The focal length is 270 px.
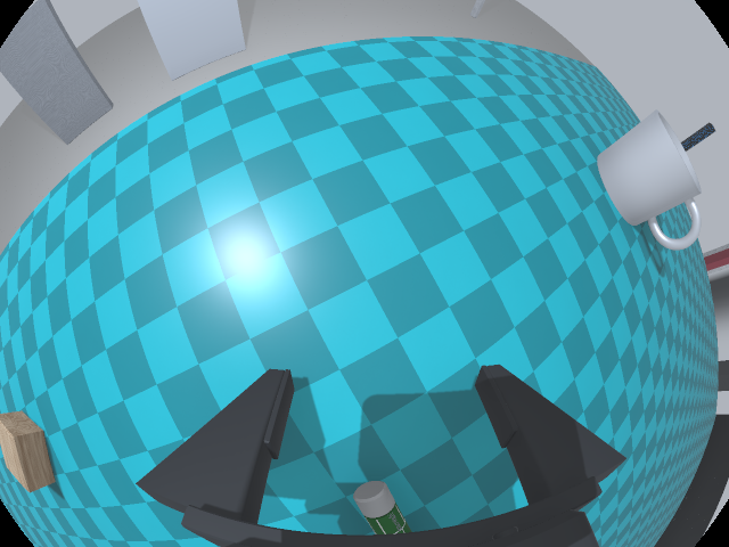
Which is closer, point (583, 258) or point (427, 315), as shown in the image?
point (427, 315)

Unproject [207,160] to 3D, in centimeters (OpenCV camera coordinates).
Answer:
(-8.1, -5.9, 11.3)

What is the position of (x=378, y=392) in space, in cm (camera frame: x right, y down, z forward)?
(0.6, 4.8, 10.0)

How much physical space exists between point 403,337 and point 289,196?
0.079 m

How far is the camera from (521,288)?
119 millimetres

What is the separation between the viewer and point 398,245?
0.377 ft

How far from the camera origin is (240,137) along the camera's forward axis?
0.118 metres

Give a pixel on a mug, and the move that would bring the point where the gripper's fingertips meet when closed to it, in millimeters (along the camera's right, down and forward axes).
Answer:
(638,184), offset (208, -109, 34)

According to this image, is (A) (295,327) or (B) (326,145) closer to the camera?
(A) (295,327)

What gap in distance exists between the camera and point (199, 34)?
0.723 meters

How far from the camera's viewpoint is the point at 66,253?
0.290 ft

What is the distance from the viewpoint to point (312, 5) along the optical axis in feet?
3.790

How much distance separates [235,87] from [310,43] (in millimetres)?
1410

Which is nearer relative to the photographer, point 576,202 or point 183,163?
point 183,163

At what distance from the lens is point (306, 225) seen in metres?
0.112

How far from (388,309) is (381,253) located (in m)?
0.024

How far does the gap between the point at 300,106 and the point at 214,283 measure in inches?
4.15

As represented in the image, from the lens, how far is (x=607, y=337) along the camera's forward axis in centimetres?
12.2
